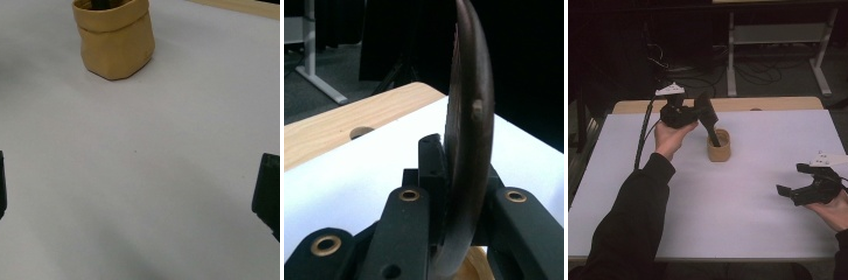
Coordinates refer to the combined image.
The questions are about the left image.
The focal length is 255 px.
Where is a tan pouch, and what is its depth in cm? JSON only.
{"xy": [113, 40], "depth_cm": 24.7}
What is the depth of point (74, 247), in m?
0.168
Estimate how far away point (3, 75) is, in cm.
33.0
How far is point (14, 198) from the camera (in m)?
0.202
